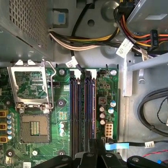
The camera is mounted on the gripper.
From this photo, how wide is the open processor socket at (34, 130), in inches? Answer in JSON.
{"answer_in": 1.6}

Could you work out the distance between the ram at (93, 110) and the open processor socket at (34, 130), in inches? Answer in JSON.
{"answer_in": 3.5}

